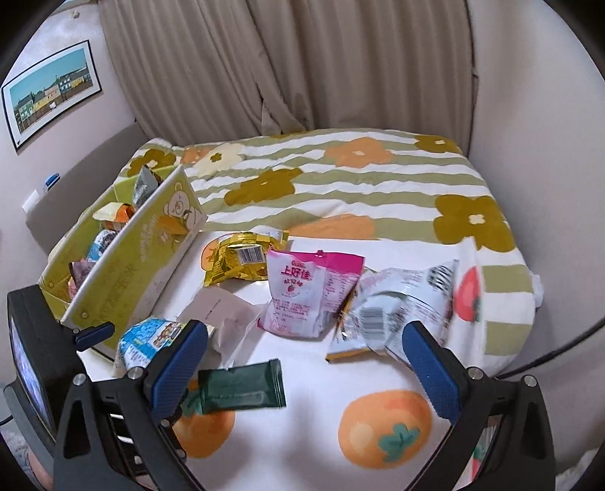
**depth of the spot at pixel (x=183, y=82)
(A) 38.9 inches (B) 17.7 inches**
A

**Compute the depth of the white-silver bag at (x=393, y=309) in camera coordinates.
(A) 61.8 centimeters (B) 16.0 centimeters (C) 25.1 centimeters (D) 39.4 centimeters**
B

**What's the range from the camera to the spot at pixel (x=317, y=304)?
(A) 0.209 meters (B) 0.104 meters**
A

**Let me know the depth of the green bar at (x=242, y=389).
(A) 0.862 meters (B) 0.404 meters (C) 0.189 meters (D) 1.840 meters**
C

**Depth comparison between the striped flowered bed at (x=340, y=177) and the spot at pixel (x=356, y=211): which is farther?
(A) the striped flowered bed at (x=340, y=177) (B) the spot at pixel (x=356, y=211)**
A

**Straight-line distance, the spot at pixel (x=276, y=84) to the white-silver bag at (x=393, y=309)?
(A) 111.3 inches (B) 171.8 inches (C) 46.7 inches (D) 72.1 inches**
C

